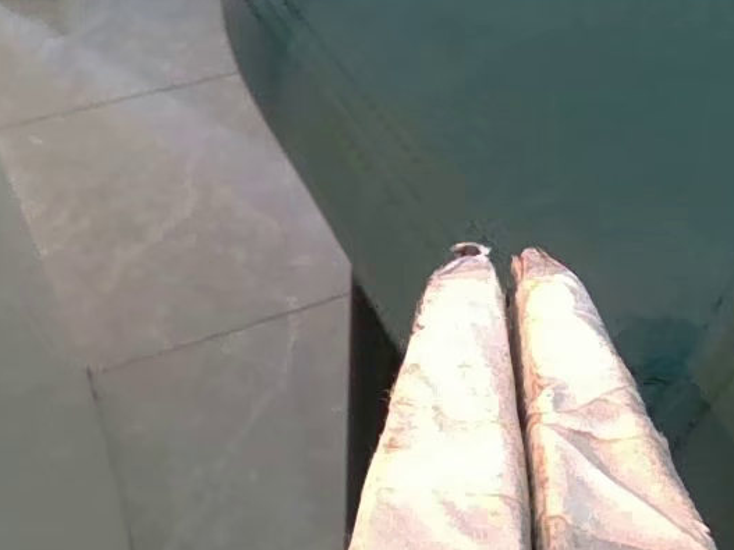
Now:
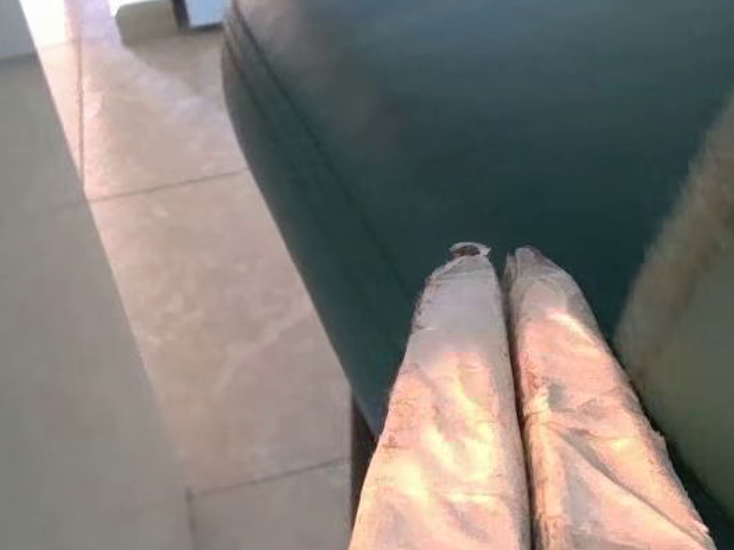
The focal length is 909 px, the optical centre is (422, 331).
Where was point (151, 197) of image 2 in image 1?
[26, 128]
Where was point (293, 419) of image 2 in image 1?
[182, 304]
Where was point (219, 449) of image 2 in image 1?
[115, 334]
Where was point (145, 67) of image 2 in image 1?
[8, 12]
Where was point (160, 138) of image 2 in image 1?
[30, 76]
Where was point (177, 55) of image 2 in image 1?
out of view
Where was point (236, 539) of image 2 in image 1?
[137, 404]
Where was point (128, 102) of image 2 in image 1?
out of view
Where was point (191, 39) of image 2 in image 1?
out of view
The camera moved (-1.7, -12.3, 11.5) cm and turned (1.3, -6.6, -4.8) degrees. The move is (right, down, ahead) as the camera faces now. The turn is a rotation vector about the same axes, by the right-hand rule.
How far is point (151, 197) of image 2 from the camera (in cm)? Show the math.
Same point in image 1: (26, 128)
Lens distortion: small
Corrected for the turn = (26, 128) rotated by (-1.3, 6.6, 4.8) degrees = (163, 131)
Disparity in y = 131 - 197 = -66 px
Pixels from centre = 131 - 331 = -200 px
Depth = (focal length * move down - pixels from centre * move ahead) / disparity = (909 * (-12.3) - (-200) * 11.5) / (-66) = (-11180.7 - (-2300)) / (-66) = -8880.7 / (-66) = 134.6 cm
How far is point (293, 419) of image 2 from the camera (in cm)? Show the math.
Same point in image 1: (182, 304)
Lens distortion: small
Corrected for the turn = (182, 304) rotated by (-1.3, 6.6, 4.8) degrees = (293, 310)
Disparity in y = 310 - 419 = -109 px
Pixels from centre = 310 - 331 = -21 px
Depth = (focal length * move down - pixels from centre * move ahead) / disparity = (909 * (-12.3) - (-21) * 11.5) / (-109) = (-11180.7 - (-241.5)) / (-109) = -10939.2 / (-109) = 100.4 cm
